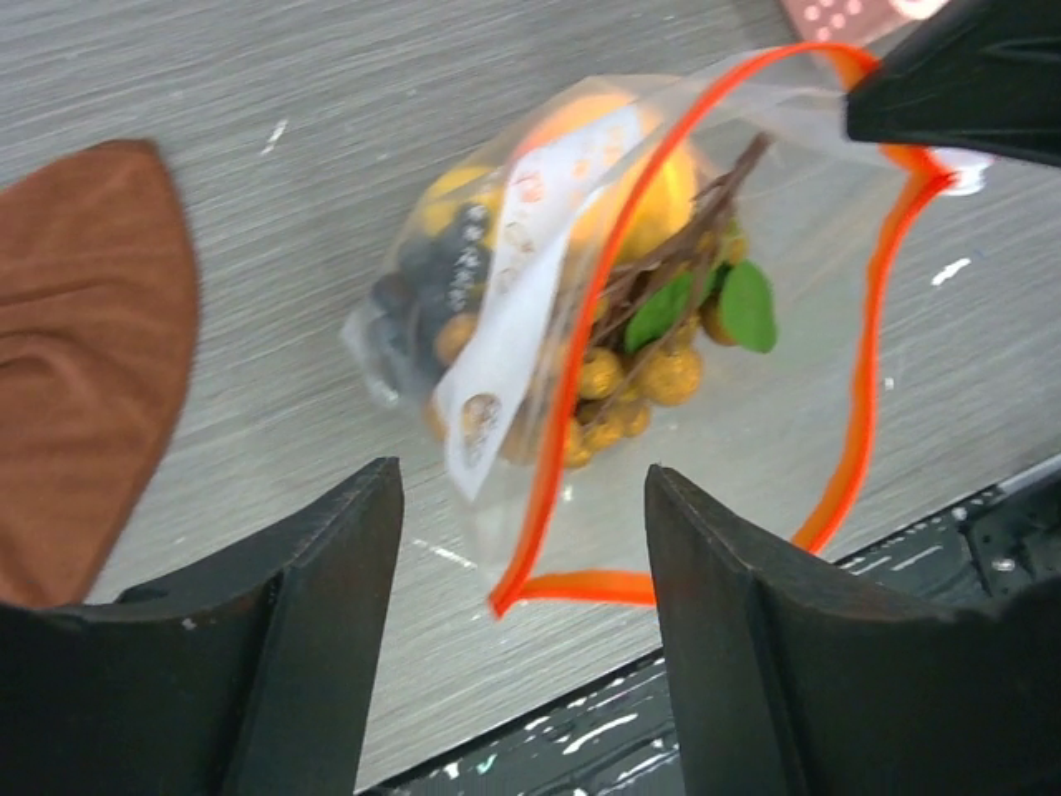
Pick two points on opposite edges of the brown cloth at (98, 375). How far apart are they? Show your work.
Actual size ≈ 23.2 cm
Endpoints: (98, 146), (98, 571)
Size in pixels = 571 - 146 = 425 px
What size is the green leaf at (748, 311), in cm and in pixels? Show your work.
Actual size ≈ 3.6 cm
Endpoints: (748, 261), (748, 349)
Size in pixels = 349 - 261 = 88 px
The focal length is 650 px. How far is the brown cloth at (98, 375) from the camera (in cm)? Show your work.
Distance from the camera = focal length * actual size / size in pixels = 650 * 23.2 / 425 = 35.5 cm
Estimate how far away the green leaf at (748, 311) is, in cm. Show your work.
Distance from the camera = focal length * actual size / size in pixels = 650 * 3.6 / 88 = 26.6 cm
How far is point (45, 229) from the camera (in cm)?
34.6
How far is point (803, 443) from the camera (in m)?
0.431
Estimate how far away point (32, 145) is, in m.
0.349
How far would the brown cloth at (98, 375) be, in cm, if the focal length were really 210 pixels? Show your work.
Distance from the camera = focal length * actual size / size in pixels = 210 * 23.2 / 425 = 11.5 cm
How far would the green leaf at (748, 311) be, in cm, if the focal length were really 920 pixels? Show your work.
Distance from the camera = focal length * actual size / size in pixels = 920 * 3.6 / 88 = 37.6 cm
